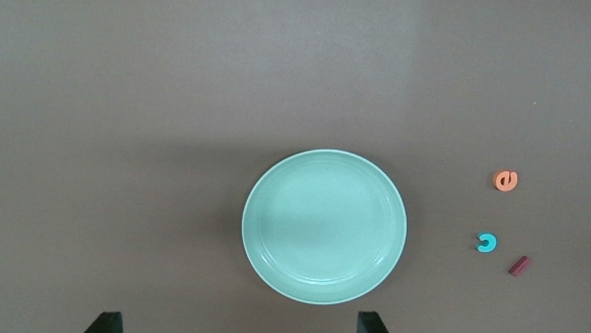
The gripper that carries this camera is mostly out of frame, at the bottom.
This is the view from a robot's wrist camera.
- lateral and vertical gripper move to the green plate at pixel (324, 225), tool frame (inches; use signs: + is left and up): -3.2, -1.4
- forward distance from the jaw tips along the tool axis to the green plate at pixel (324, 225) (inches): 13.1
